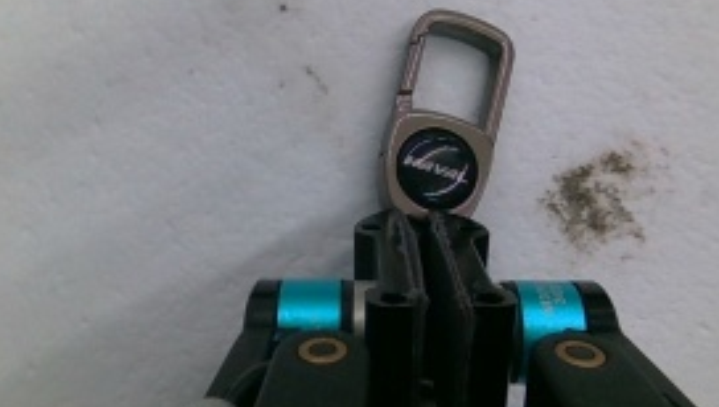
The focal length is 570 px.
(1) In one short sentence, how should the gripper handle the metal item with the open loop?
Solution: It should close its jaws gently on the solid body of the clip and avoid pressing on the hinged gate of the loop.
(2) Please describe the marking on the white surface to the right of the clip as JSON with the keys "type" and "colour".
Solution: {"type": "speckled smudge", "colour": "dark brown"}
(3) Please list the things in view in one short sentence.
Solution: A grey metal key-ring clip, a black gripper with bright blue parts, and a white surface with dark smudges are in view.
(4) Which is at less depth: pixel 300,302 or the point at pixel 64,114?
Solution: pixel 300,302
